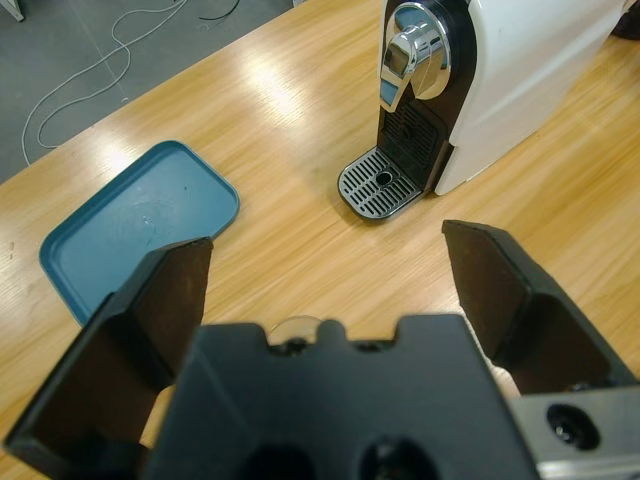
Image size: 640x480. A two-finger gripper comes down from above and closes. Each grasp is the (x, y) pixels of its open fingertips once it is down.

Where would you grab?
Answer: [[104, 182], [121, 200]]

